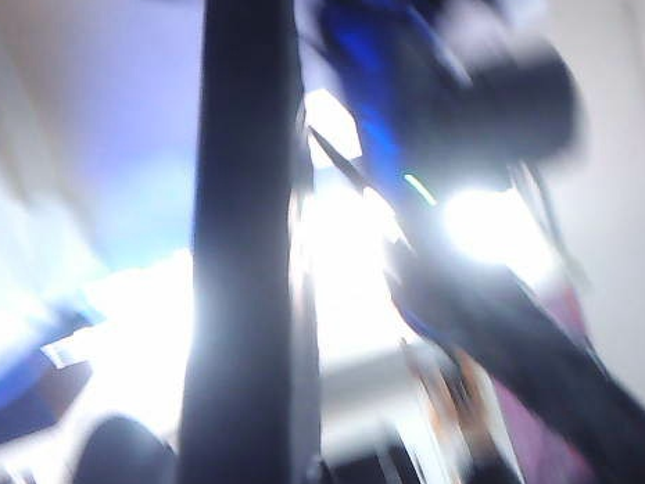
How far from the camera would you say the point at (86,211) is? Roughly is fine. About 55 centimetres from the camera.
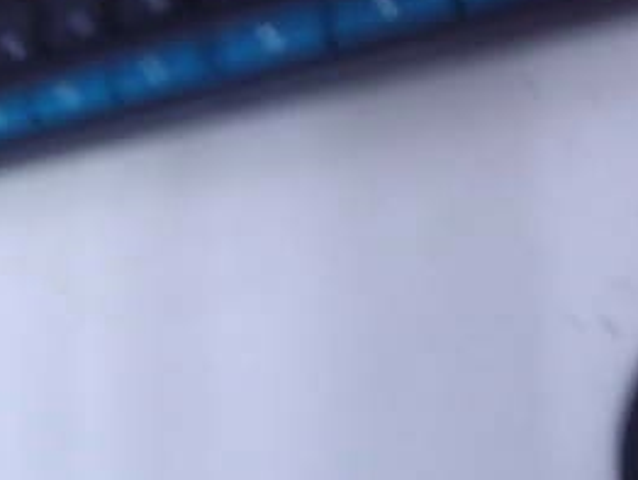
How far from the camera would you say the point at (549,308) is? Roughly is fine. About 18 centimetres from the camera.
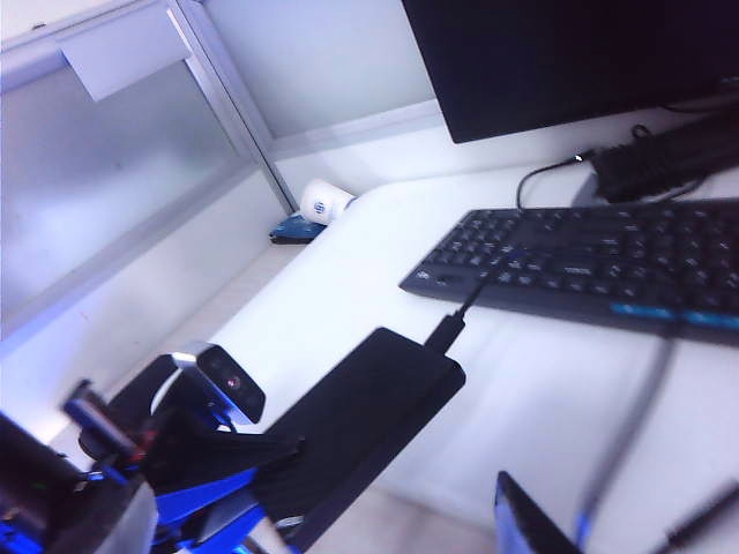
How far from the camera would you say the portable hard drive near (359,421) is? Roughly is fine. About 28 centimetres from the camera.
